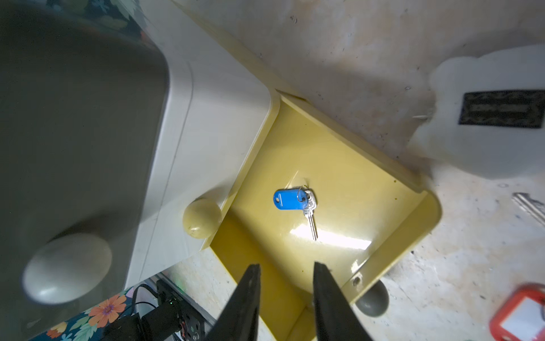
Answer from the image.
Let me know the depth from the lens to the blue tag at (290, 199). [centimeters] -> 22.7 centimeters
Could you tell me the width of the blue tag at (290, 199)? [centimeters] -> 2.4 centimeters
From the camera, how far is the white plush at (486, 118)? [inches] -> 4.1 inches
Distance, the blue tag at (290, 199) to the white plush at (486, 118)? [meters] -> 0.170 meters
